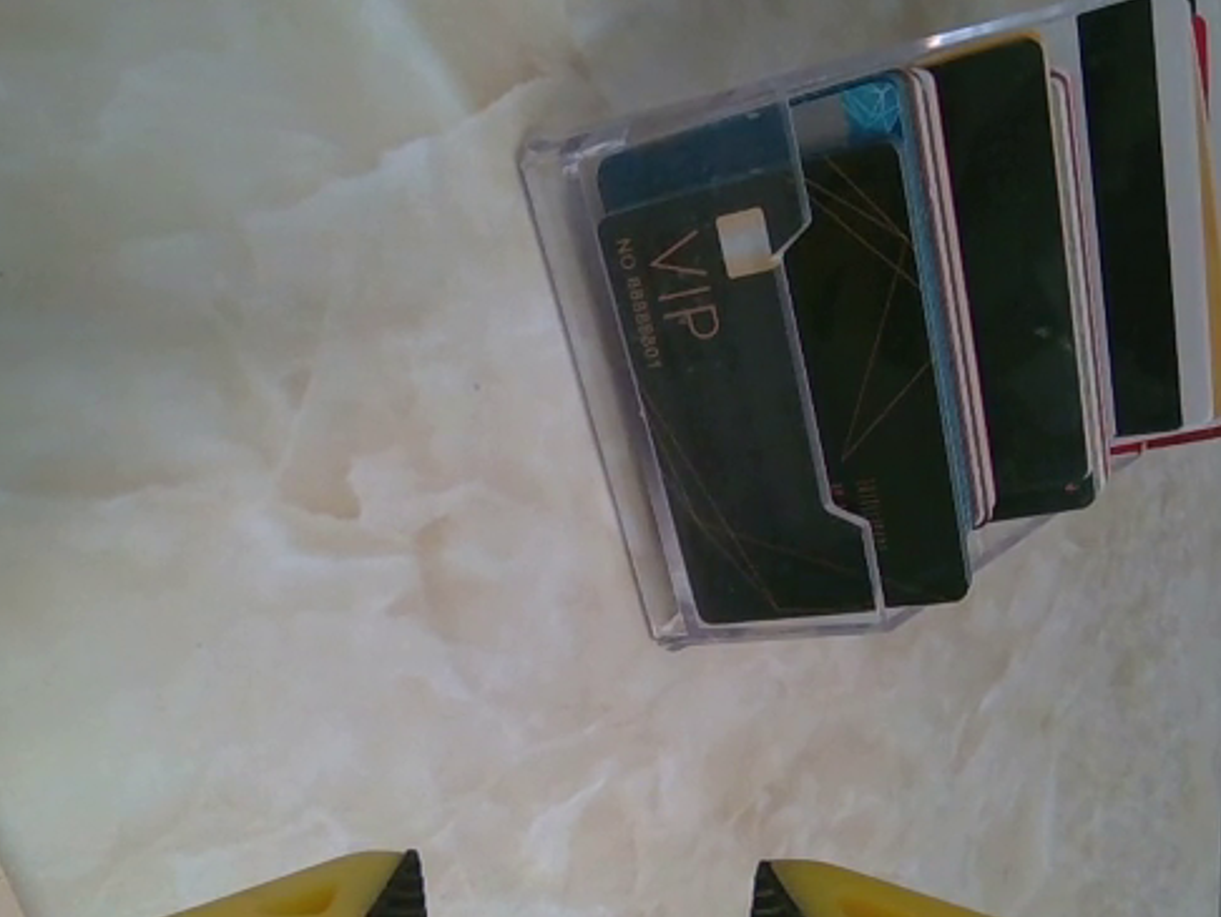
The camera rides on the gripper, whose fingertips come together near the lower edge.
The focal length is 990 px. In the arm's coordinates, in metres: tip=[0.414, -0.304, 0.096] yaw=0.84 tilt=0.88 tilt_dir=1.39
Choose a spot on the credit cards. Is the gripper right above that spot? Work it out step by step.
Credit cards: pixel (1026, 262)
Spot straight below the gripper: (218, 758)
Offset right in the picture ~ 0.126 m
Offset up in the picture ~ 0.084 m
Picture right, in the arm's axes = (cos(yaw), sin(yaw)) = (cos(0.84), sin(0.84)) = (0.667, 0.745)
Picture up, in the arm's axes = (-sin(yaw), cos(yaw)) = (-0.745, 0.667)
Move = offset right * picture right + offset up * picture up = 0.126 * (0.667, 0.745) + 0.084 * (-0.745, 0.667) = (0.021, 0.150) m
New position = tip + move = (0.414, -0.304) + (0.021, 0.150) = (0.435, -0.154) m
Distance to move = sqrt(0.021**2 + 0.150**2) = 0.151 m
Lined up (within 0.02 m)? 0.151 >= 0.02, so no
